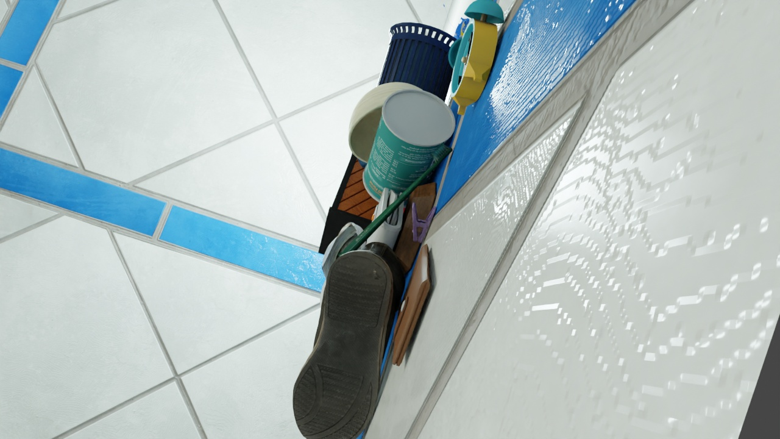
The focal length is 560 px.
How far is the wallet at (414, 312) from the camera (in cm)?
54.2
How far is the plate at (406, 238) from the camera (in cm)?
74.3
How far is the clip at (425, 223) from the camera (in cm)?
66.0
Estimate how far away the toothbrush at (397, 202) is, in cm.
67.9
